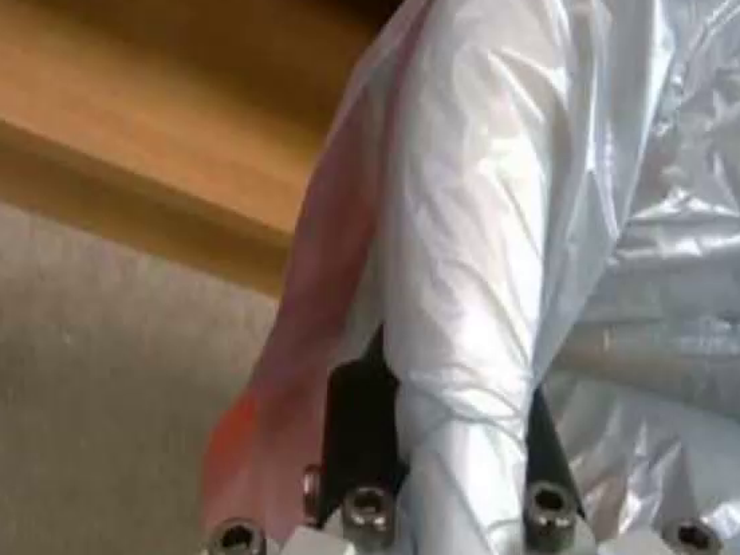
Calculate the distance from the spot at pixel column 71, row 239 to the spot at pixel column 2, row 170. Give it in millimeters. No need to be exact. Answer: 50
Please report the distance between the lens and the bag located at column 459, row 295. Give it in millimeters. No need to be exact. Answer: 107
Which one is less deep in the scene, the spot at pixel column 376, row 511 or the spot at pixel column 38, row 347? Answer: spot at pixel column 376, row 511
